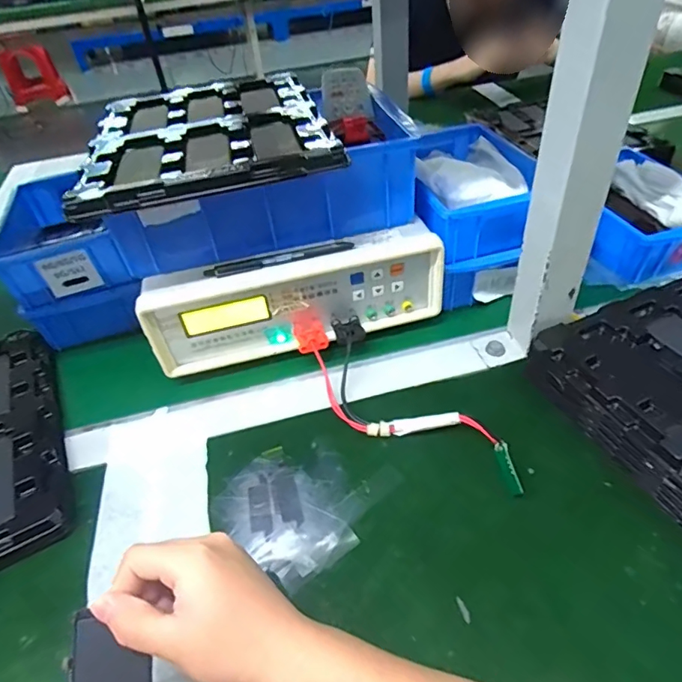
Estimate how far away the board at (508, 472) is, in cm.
37.0
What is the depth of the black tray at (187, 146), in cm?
48.4
